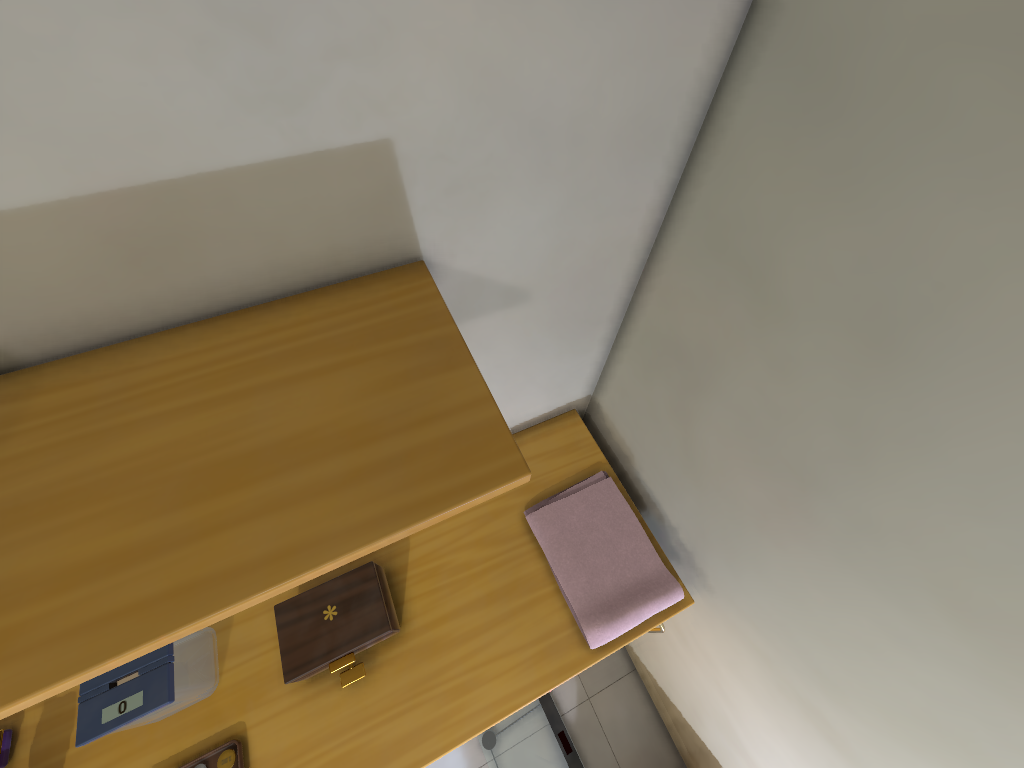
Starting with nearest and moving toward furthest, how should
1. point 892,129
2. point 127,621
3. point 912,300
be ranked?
point 127,621 → point 892,129 → point 912,300

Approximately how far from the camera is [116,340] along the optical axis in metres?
0.37

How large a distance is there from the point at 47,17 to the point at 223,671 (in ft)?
2.90

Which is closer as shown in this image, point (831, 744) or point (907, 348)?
point (907, 348)

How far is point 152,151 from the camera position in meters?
0.28

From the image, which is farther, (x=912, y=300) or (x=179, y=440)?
(x=912, y=300)

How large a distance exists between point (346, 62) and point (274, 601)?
33.88 inches

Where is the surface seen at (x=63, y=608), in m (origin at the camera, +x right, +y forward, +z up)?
(-0.287, 0.255, -0.144)

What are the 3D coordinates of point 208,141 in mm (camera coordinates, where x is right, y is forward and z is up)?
(-216, 283, 172)

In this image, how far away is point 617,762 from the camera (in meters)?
1.31

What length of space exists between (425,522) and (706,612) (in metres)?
0.82

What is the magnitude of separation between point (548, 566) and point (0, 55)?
875mm

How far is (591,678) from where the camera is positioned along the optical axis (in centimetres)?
142.3

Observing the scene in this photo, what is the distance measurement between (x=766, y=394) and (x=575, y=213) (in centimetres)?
33.4

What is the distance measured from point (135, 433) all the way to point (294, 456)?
0.432ft

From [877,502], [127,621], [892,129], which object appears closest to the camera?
[127,621]

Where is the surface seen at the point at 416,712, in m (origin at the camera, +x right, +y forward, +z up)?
(-0.162, 0.675, -0.556)

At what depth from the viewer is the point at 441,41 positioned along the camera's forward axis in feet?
0.97

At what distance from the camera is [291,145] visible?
30.7cm

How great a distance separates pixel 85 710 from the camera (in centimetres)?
55.9

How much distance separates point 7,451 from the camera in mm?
308

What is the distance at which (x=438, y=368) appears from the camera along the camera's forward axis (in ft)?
1.19

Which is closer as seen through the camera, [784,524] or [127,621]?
[127,621]
